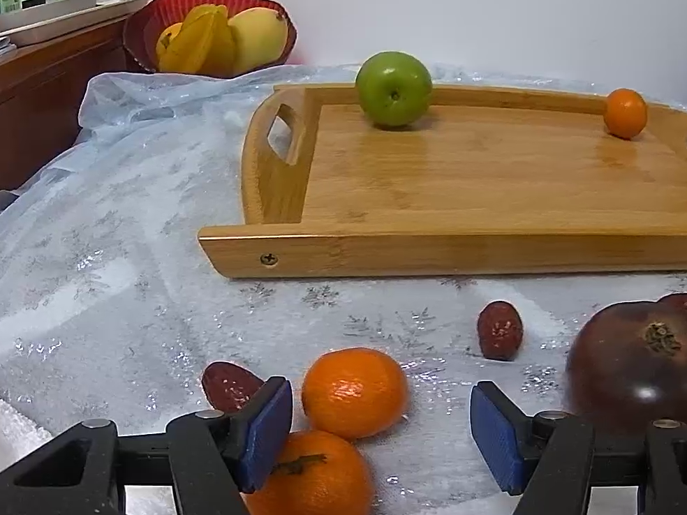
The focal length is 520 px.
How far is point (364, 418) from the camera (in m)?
0.163
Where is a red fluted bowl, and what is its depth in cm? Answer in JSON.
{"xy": [172, 6], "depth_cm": 59.3}
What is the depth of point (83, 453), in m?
0.083
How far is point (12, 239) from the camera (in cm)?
28.5
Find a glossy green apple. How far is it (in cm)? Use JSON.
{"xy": [393, 81], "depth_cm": 36.0}
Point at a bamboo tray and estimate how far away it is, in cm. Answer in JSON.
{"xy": [501, 179], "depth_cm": 32.0}
